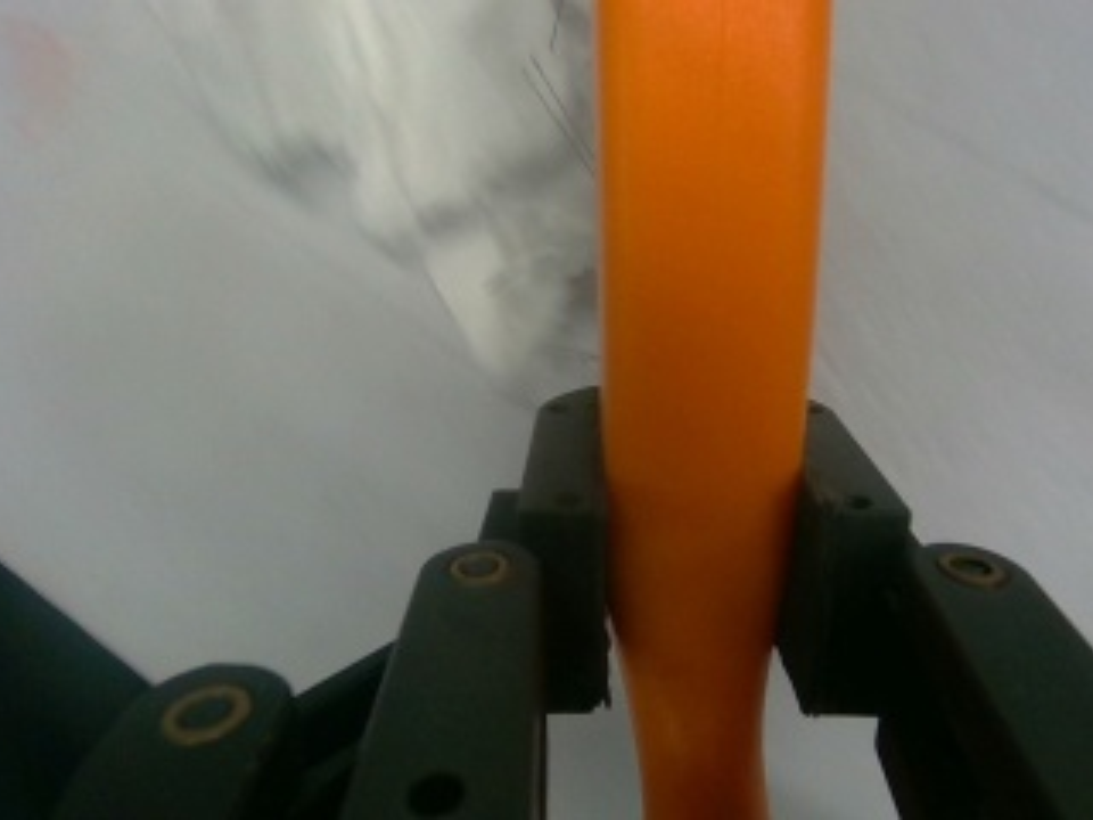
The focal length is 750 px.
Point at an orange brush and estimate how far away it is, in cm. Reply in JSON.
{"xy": [712, 288], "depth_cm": 7.5}
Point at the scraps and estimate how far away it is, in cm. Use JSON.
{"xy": [476, 223], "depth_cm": 16.0}
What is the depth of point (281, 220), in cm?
16.7
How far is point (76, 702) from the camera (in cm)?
18.0
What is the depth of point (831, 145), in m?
0.148
